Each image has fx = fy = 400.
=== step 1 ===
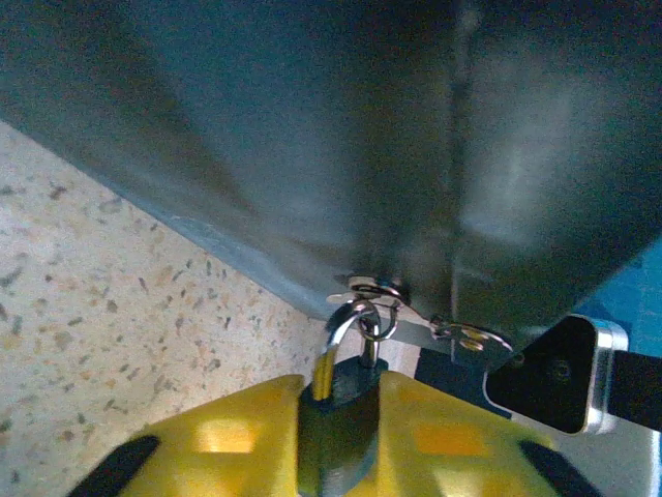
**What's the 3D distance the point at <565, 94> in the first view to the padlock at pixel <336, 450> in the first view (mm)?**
approx. 73mm

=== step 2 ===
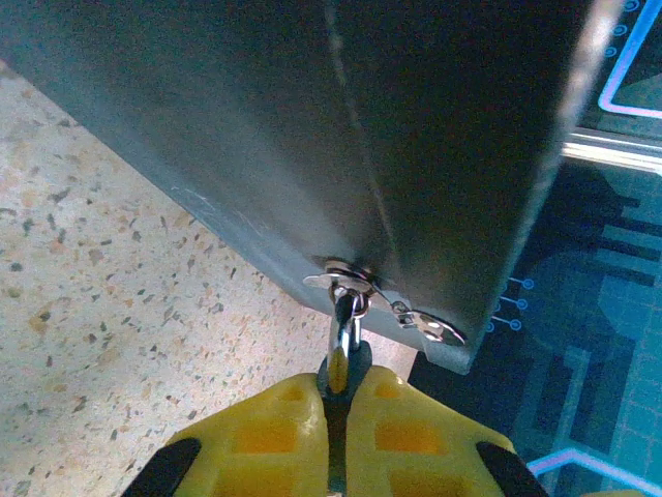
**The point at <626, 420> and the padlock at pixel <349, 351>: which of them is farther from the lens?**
the point at <626, 420>

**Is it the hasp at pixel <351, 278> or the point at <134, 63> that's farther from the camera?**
the hasp at pixel <351, 278>

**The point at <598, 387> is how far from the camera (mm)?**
approx. 606mm

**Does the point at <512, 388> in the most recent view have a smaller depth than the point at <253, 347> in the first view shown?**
no

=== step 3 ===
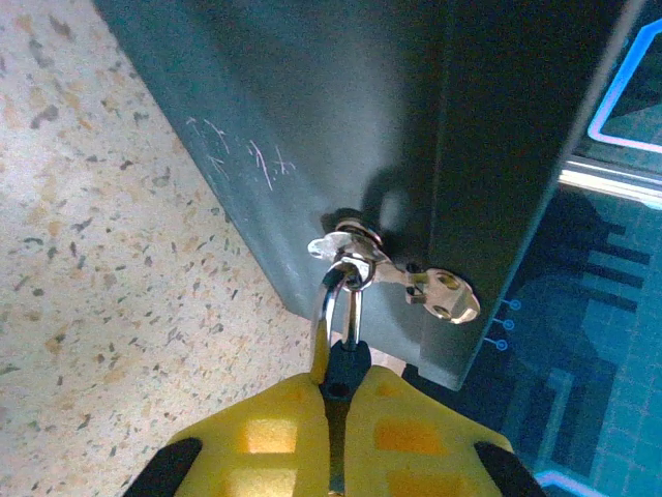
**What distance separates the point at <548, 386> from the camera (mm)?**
approx. 636mm

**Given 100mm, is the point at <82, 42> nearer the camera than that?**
yes

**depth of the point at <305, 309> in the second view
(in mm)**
approx. 187mm

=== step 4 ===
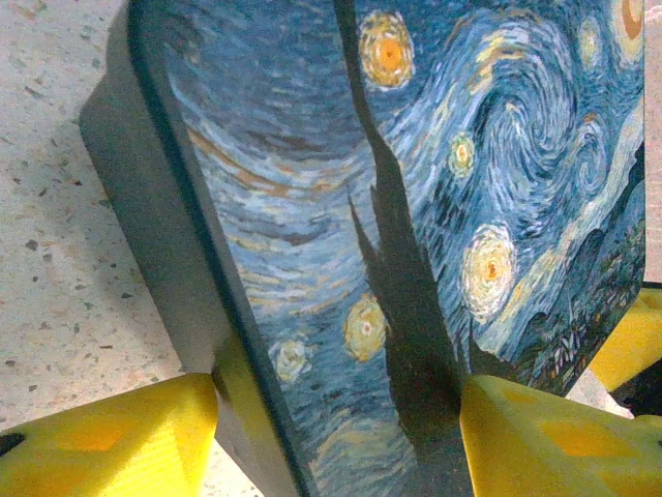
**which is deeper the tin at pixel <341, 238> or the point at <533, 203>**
the point at <533, 203>

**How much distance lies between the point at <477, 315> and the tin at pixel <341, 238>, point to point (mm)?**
approx. 45mm

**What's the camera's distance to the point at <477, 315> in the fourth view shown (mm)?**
approx. 91mm

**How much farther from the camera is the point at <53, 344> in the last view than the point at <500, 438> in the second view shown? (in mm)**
41mm

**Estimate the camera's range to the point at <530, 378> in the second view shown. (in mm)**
approx. 635mm

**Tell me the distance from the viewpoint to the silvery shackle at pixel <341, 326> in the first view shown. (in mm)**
approx. 87mm

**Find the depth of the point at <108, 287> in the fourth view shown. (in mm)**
approx. 111mm

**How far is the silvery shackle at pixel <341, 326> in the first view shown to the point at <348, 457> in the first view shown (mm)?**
approx. 26mm

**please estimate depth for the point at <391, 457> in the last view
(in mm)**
approx. 76mm

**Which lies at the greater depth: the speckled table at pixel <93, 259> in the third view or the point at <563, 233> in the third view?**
the point at <563, 233> in the third view

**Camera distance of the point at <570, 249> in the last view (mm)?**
approx. 119mm

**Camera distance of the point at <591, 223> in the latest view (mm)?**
approx. 127mm

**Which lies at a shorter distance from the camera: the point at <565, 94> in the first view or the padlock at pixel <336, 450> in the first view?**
the point at <565, 94> in the first view

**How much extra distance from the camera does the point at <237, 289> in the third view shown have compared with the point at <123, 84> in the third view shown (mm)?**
approx. 57mm

